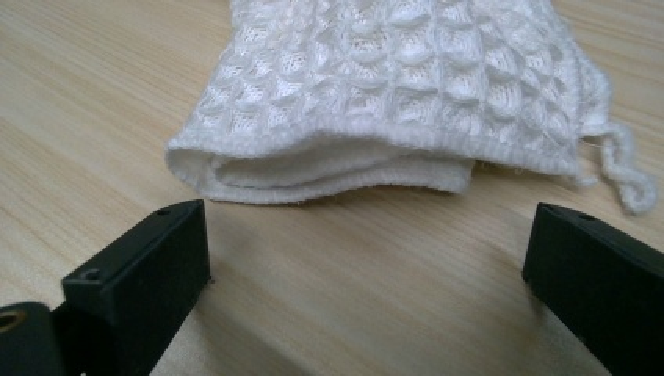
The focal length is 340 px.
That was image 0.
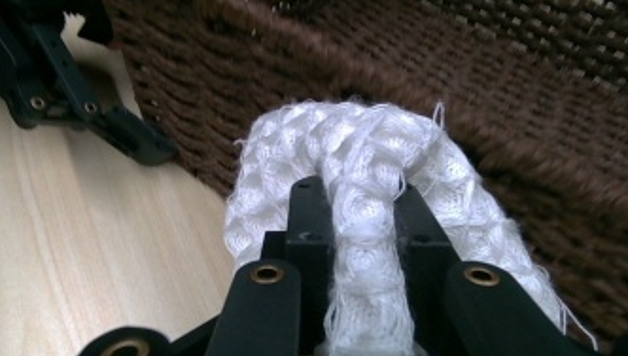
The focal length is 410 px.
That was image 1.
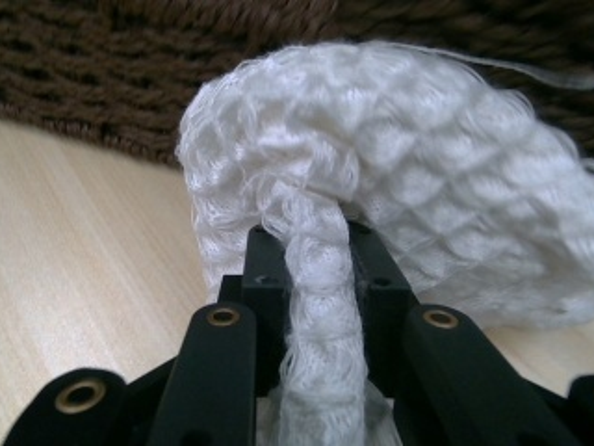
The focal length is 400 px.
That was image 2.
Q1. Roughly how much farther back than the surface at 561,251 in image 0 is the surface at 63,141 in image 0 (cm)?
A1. 4.6

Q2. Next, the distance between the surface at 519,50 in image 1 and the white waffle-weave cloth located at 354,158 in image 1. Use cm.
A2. 30.2

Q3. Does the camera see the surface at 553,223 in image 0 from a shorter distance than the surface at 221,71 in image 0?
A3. yes

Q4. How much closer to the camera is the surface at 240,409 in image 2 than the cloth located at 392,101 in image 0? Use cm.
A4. 3.0

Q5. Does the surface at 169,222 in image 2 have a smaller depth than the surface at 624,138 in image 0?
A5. no

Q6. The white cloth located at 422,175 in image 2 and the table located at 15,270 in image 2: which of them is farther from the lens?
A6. table

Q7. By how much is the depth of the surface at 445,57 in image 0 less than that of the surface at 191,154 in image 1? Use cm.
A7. 13.2

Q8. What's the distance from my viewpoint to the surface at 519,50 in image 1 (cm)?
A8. 32.9

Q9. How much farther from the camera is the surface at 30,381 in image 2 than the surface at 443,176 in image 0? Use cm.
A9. 2.7

